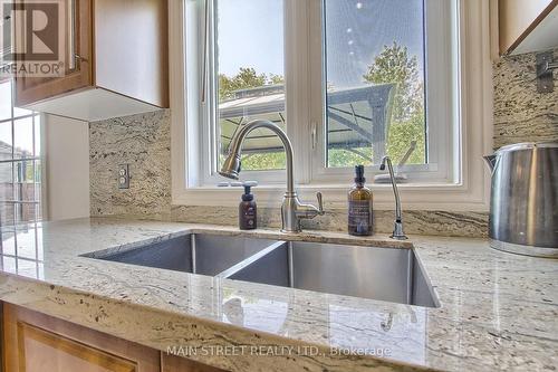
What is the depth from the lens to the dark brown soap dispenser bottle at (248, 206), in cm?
106.1
